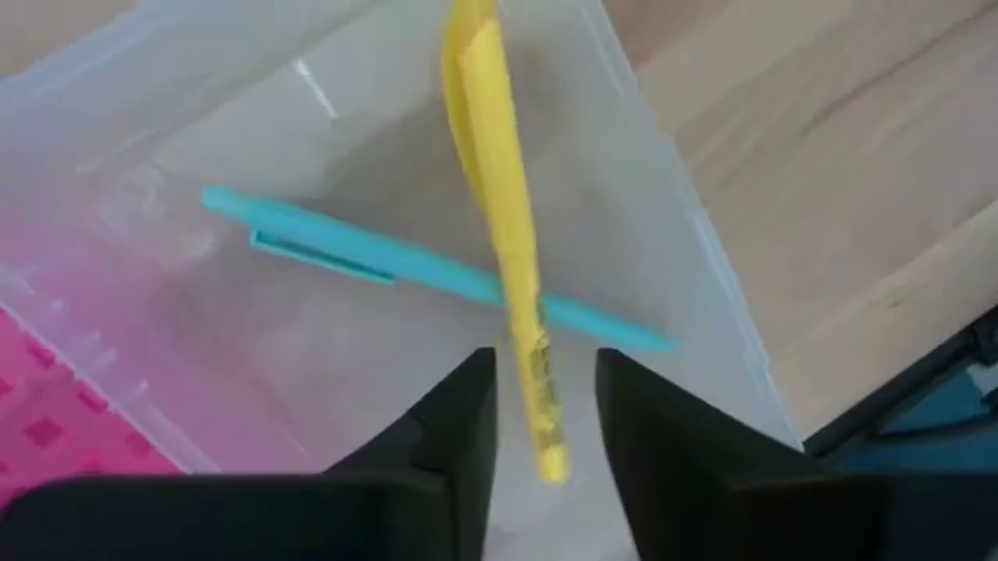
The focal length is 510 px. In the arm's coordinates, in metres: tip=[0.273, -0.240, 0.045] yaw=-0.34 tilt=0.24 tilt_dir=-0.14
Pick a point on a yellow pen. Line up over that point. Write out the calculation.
Yellow pen: pixel (507, 248)
Going straight down, the gripper lands at: (525, 338)
Gap right in the image ≈ -0.004 m
Gap up in the image ≈ 0.023 m
Image right, in the arm's axes = (cos(yaw), sin(yaw)) = (cos(-0.34), sin(-0.34)) = (0.943, -0.333)
Image up, in the arm's axes = (-sin(yaw), cos(yaw)) = (0.333, 0.943)
Move = gap right · image right + gap up · image up = -0.004 · (0.943, -0.333) + 0.023 · (0.333, 0.943) = (0.004, 0.023) m
Target = tip + move = (0.273, -0.240) + (0.004, 0.023) = (0.277, -0.217) m
Distance to move = √(0.004² + 0.023²) = 0.023 m
Lined up to begin with (within 0.02 m)? 0.023 ≥ 0.02, so no
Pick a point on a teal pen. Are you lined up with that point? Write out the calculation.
Teal pen: pixel (421, 273)
Going straight down, the gripper lands at: (525, 338)
Gap right in the image ≈ -0.023 m
Gap up in the image ≈ 0.012 m
Image right, in the arm's axes = (cos(yaw), sin(yaw)) = (cos(-0.34), sin(-0.34)) = (0.943, -0.333)
Image up, in the arm's axes = (-sin(yaw), cos(yaw)) = (0.333, 0.943)
Move = gap right · image right + gap up · image up = -0.023 · (0.943, -0.333) + 0.012 · (0.333, 0.943) = (-0.018, 0.019) m
Target = tip + move = (0.273, -0.240) + (-0.018, 0.019) = (0.255, -0.221) m
Distance to move = √((-0.018)² + 0.019²) = 0.026 m
Lined up (within 0.02 m)? 0.026 ≥ 0.02, so no
